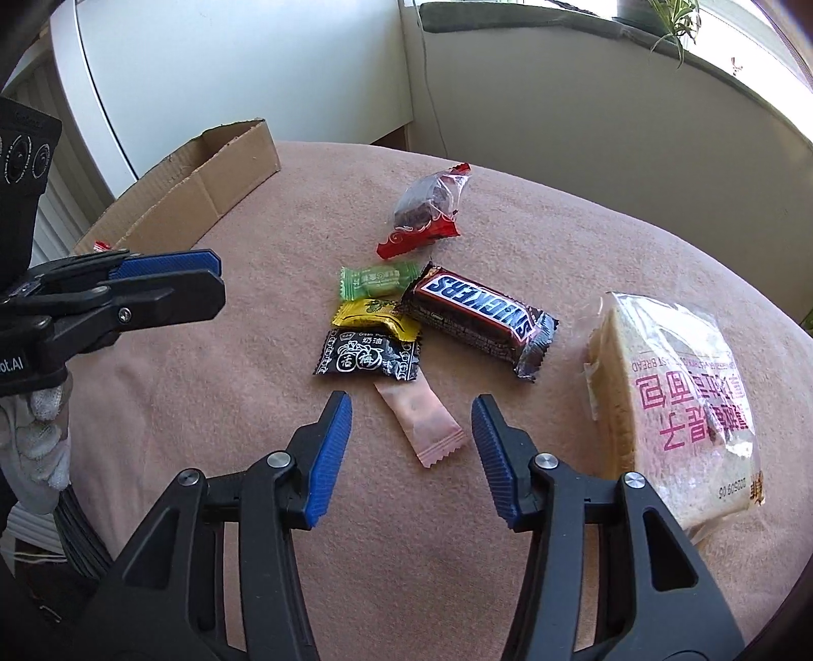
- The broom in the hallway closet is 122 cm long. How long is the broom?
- The broom is 122 cm long.
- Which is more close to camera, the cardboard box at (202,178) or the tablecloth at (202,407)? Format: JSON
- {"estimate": "tablecloth"}
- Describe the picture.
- Several wrapped snacks, including a Snickers bar, and a cardboard box sit on a pinkish cloth-covered surface, with black gripper jaws with blue pads in the foreground and another gripper at the left.
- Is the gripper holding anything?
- No, its jaws are open and not holding anything.
